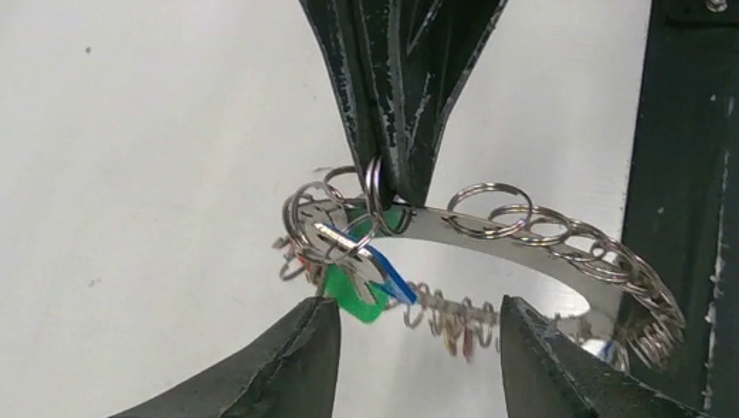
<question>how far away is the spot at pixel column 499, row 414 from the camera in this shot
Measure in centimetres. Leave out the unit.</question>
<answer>38.8</answer>
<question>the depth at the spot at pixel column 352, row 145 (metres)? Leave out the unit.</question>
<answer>0.157</answer>
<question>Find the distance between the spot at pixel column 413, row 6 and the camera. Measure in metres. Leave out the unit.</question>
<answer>0.160</answer>
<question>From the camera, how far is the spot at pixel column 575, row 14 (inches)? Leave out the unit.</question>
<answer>19.1</answer>
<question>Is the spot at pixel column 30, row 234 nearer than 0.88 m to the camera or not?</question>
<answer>yep</answer>
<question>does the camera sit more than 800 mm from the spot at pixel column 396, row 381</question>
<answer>nope</answer>
